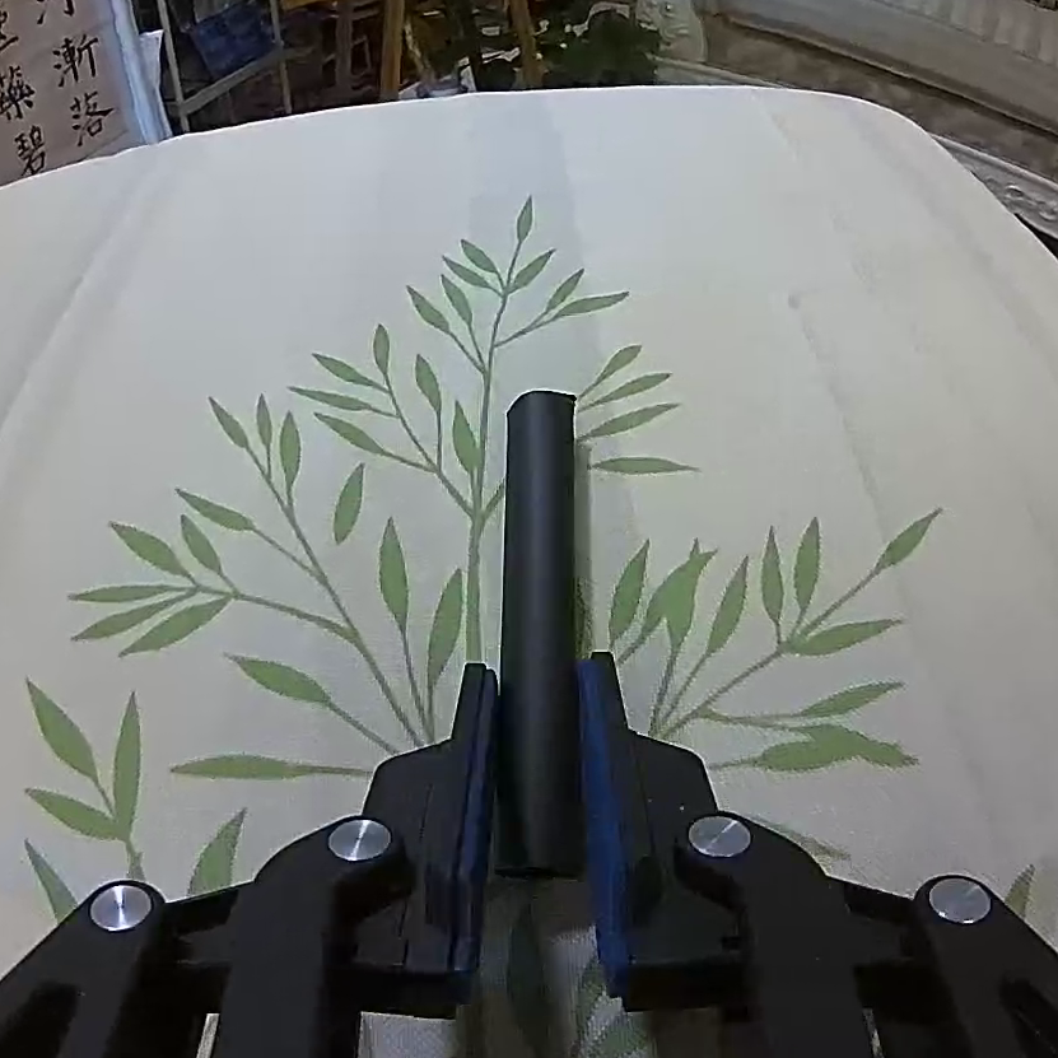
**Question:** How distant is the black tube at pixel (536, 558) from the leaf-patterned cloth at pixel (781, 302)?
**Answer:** 10.6 centimeters

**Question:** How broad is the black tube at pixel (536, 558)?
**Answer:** 1.3 centimeters

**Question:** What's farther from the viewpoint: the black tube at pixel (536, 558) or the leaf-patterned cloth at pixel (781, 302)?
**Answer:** the leaf-patterned cloth

